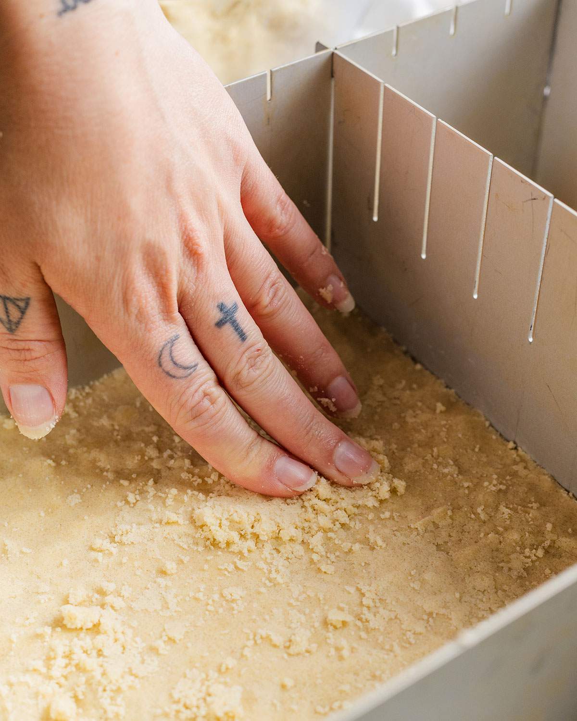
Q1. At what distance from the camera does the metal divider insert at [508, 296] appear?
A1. 40.9 cm or so.

